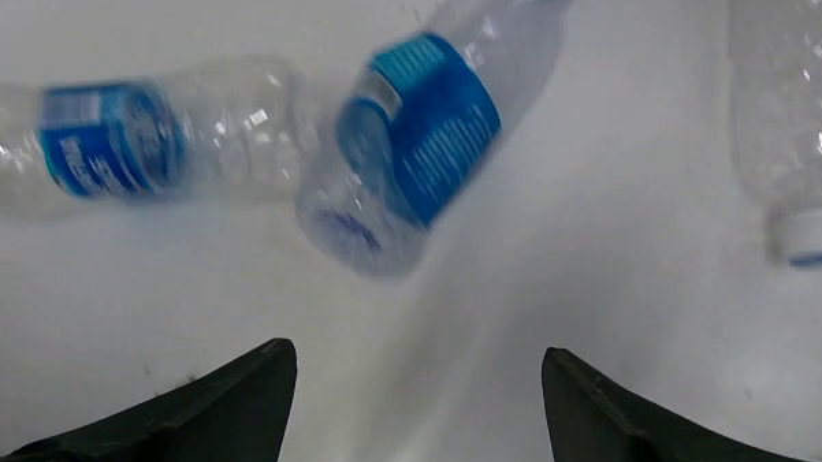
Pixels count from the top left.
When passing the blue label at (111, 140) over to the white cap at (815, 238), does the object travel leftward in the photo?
no

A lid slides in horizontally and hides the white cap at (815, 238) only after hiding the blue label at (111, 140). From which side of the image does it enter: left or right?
left

